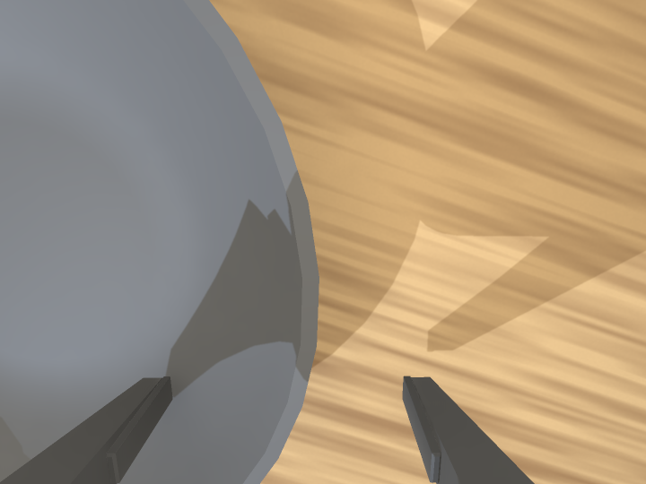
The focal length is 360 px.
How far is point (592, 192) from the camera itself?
0.301 ft

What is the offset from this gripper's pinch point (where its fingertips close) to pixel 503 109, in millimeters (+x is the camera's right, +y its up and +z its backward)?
(54, 71, 8)

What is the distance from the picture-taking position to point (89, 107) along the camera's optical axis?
8.5cm

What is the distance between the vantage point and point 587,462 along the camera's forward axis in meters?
0.113

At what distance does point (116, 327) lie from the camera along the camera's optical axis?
9.9cm

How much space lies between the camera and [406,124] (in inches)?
3.48

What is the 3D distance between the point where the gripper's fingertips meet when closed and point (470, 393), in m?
0.056

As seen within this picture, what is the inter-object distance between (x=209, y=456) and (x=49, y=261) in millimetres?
65

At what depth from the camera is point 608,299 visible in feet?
0.325

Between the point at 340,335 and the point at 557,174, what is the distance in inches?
2.82

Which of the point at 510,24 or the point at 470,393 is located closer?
the point at 510,24

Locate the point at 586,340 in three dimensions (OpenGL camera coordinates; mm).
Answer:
(76, -28, -102)

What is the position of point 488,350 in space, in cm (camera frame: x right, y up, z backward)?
(4.8, -3.1, -10.3)

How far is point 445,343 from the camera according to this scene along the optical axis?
10.3 centimetres

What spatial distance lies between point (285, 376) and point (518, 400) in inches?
3.10

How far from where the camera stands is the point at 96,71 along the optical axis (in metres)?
0.078

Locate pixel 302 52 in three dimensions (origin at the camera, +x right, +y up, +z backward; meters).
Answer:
(-0.005, 0.045, -0.085)

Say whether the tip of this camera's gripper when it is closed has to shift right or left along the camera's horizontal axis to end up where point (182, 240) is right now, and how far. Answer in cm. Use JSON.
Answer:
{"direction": "left", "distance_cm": 2.7}

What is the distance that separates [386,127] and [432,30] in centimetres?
2.4

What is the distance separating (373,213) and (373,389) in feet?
0.176

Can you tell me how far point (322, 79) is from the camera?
0.283ft

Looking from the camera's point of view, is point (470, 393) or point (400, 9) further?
point (470, 393)

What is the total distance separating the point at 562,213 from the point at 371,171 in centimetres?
5.2
